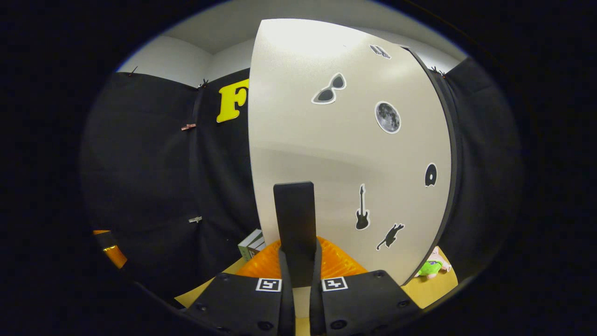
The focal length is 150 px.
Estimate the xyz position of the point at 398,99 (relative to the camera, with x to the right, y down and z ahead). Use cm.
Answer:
(13.5, -11.2, 14.8)

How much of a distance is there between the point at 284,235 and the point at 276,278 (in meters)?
0.052

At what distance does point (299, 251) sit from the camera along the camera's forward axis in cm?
12.7

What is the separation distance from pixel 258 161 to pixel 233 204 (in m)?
0.514

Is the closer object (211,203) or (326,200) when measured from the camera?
(326,200)

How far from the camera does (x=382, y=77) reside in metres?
0.145

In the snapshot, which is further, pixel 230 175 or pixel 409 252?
pixel 230 175

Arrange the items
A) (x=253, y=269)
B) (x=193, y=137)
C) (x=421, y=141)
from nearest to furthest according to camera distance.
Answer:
(x=253, y=269) < (x=421, y=141) < (x=193, y=137)

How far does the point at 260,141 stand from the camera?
0.162m

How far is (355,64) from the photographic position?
5.72 inches

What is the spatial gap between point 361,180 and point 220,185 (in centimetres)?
58.4

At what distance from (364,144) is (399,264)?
0.247 m

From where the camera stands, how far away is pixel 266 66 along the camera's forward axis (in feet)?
0.505

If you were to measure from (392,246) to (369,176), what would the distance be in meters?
0.139

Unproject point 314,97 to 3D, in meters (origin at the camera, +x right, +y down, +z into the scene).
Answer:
(0.017, -0.099, 0.156)

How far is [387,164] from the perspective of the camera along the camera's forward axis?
6.26 inches

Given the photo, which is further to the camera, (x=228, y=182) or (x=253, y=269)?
(x=228, y=182)

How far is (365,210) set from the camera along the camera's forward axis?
0.546ft

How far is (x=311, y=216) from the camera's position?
130mm

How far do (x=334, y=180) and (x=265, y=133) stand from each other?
9.9cm

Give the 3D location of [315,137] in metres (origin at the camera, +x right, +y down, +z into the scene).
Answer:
(0.018, -0.042, 0.161)

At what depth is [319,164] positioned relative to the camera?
0.164m

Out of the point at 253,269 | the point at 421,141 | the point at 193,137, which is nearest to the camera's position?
the point at 253,269
